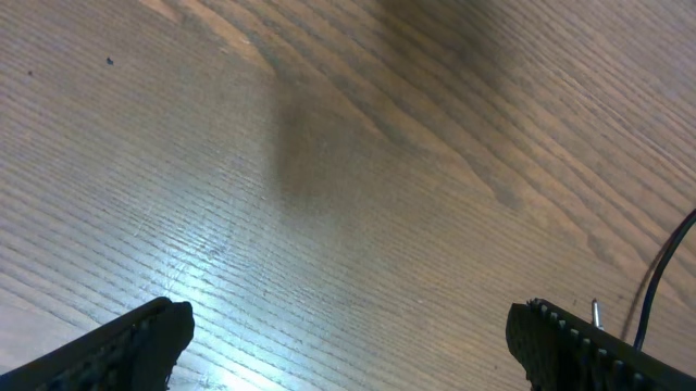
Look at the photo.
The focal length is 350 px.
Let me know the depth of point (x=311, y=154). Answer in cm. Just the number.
21.3
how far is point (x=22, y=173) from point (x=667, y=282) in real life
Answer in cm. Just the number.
42.9
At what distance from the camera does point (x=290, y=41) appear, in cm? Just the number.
20.7
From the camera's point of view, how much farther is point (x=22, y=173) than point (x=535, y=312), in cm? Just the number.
9.9
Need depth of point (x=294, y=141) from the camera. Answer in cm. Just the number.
21.1
